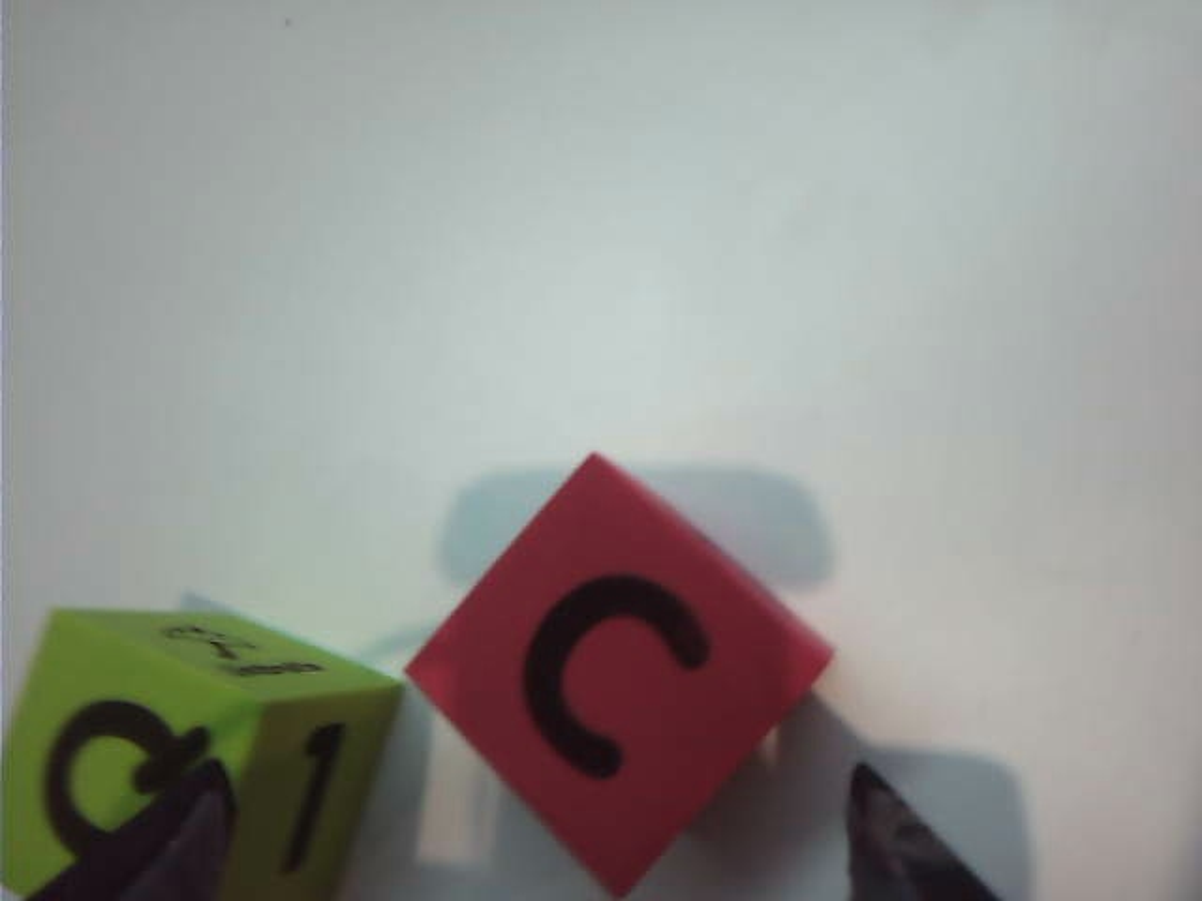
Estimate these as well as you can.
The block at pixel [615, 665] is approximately 5 cm in width.
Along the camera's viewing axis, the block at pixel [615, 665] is 13 cm out.
